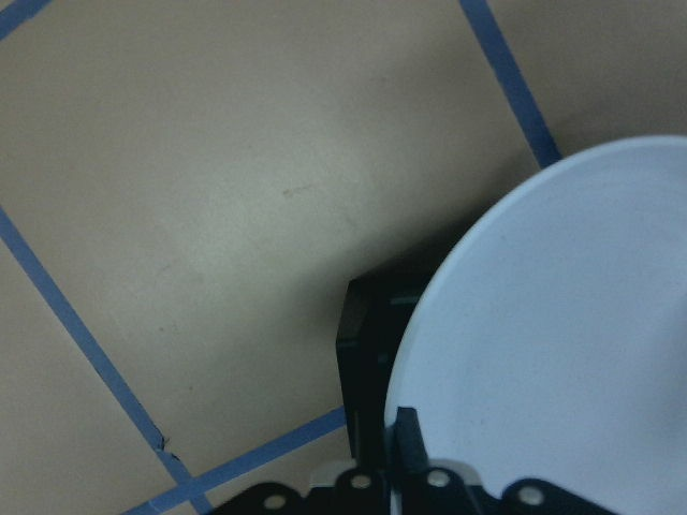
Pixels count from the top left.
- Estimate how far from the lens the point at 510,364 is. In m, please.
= 0.187
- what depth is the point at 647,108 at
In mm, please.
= 208
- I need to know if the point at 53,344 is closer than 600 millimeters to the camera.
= yes
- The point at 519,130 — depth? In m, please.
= 0.213
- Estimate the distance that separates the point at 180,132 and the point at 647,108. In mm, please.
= 201
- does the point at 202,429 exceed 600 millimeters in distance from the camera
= no
